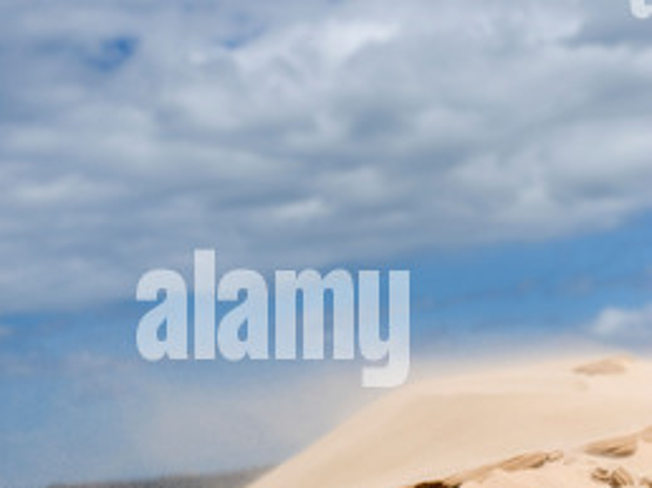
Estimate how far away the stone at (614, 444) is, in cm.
494.5
